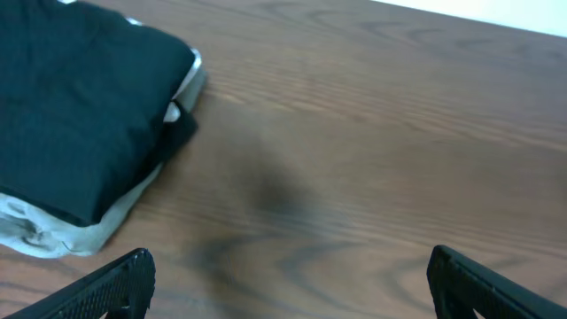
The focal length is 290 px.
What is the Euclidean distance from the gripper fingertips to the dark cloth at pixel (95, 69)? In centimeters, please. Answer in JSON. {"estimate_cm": 24.6}
